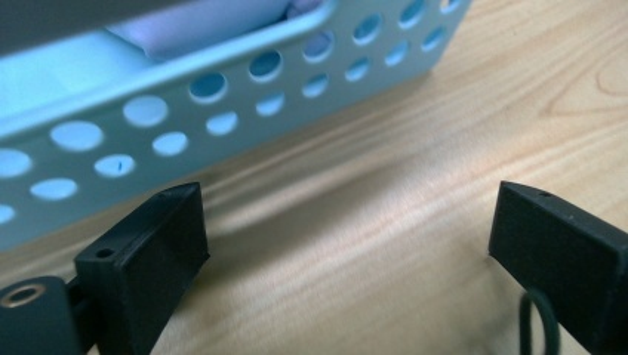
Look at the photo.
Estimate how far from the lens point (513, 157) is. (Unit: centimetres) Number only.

11.6

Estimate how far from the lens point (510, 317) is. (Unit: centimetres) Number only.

9.3

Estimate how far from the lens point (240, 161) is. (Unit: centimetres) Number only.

11.2

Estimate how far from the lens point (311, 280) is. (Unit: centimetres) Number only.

9.7

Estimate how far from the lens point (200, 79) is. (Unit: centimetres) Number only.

7.5

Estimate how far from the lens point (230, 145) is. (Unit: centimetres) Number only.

10.2

